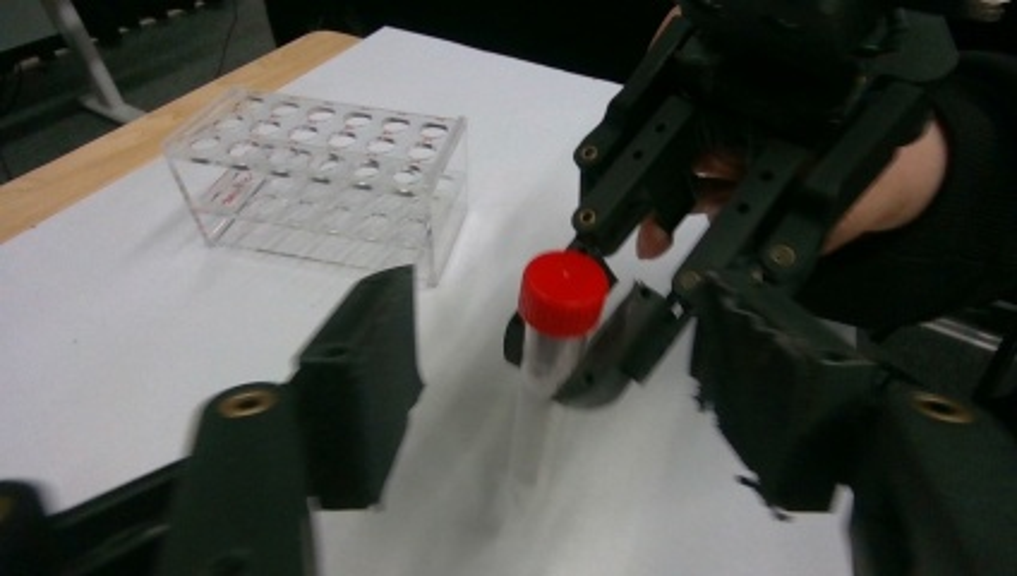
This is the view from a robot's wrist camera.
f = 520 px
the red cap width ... 2 centimetres
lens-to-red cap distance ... 12 centimetres
